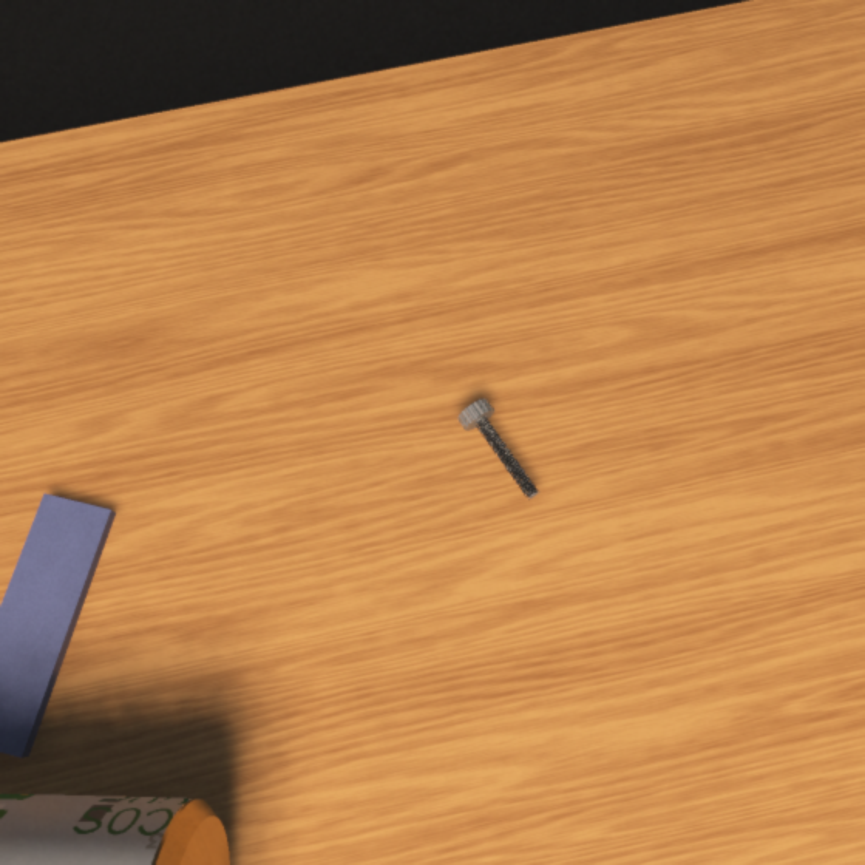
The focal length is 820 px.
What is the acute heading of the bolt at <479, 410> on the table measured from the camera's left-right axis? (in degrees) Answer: 57 degrees
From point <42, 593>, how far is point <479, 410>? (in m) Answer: 0.15 metres
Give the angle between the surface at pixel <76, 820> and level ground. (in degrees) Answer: 66 degrees
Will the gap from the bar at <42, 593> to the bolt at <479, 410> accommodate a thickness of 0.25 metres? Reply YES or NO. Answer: NO
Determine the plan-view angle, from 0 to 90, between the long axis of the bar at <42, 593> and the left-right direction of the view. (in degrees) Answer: 76 degrees
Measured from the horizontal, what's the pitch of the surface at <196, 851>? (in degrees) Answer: 90 degrees
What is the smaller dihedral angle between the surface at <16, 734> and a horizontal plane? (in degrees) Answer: 0 degrees
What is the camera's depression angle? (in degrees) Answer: 73 degrees
